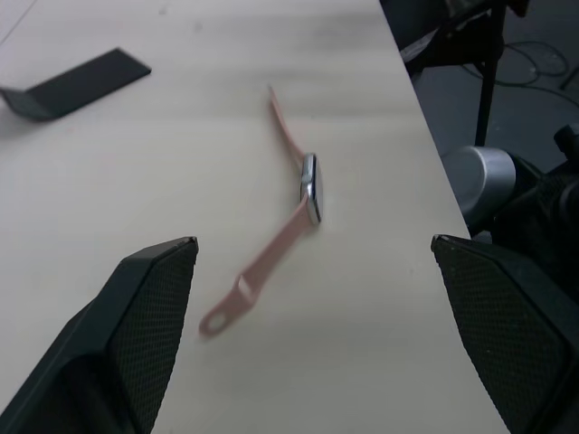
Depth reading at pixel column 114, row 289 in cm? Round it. 7 cm
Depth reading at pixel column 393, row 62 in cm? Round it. 32 cm
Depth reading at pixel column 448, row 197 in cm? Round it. 23 cm
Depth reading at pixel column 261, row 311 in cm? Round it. 19 cm
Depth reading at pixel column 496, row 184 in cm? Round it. 39 cm
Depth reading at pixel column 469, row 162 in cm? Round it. 41 cm
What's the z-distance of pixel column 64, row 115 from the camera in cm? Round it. 31 cm
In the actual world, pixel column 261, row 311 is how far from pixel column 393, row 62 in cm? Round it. 26 cm
